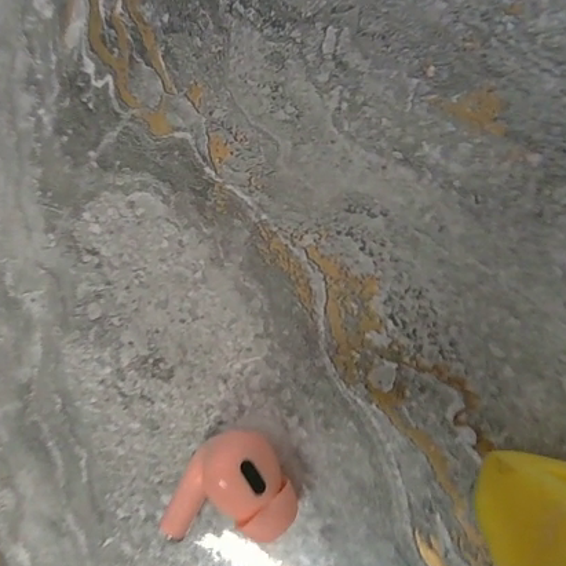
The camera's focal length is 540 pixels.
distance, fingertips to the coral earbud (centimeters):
0.5
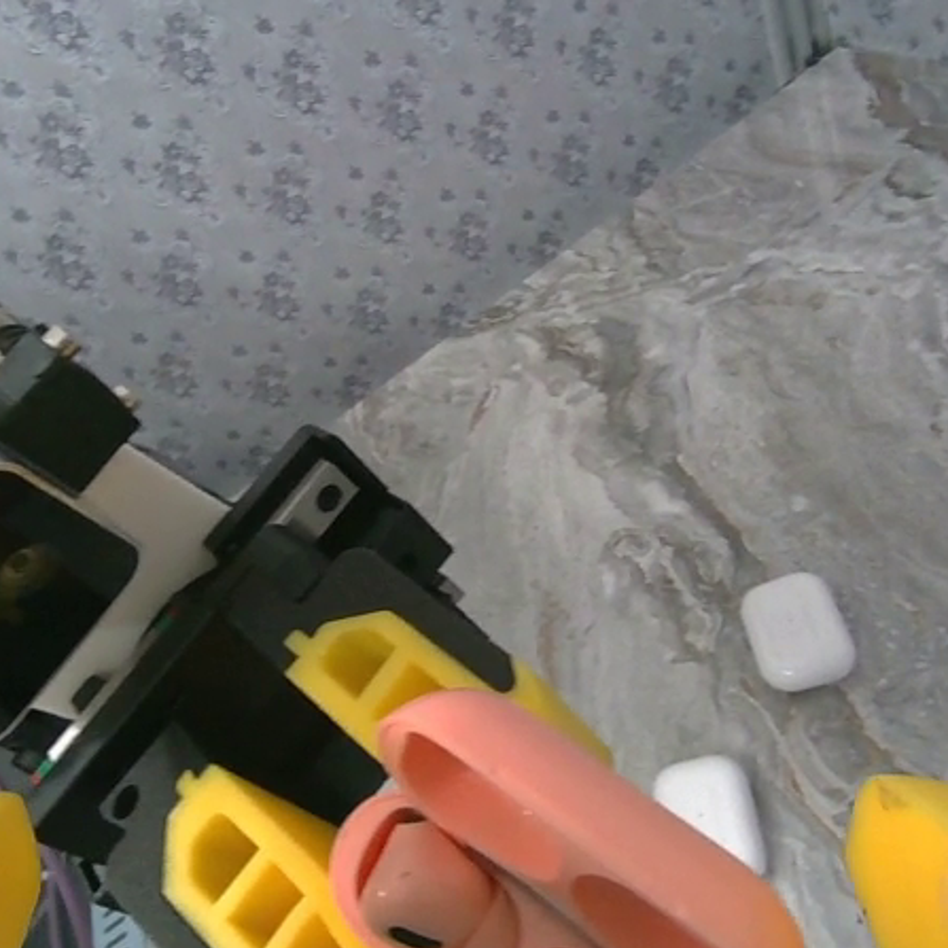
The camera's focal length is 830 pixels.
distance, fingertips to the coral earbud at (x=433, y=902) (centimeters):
1.6
